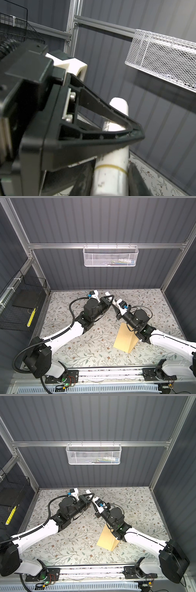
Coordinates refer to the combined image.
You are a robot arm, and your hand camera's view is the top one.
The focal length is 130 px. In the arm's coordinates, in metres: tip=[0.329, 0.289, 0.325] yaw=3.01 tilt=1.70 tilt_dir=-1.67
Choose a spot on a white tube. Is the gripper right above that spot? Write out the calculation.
White tube: at (112, 175)
Spot straight below the gripper: (109, 169)
Offset right in the picture ≈ -0.001 m
Offset up in the picture ≈ -0.011 m
Picture right, in the arm's axes = (cos(yaw), sin(yaw)) = (cos(3.01), sin(3.01)) = (-0.991, 0.131)
Picture up, in the arm's axes = (-sin(yaw), cos(yaw)) = (-0.131, -0.991)
Move = offset right × picture right + offset up × picture up = -0.001 × (-0.991, 0.131) + (-0.011) × (-0.131, -0.991) = (0.002, 0.011) m
Goal = tip + move = (0.329, 0.289) + (0.002, 0.011) = (0.331, 0.300) m
Distance to move = √(0.002² + 0.011²) = 0.011 m
Lined up (within 0.02 m)? 0.011 < 0.02, so yes
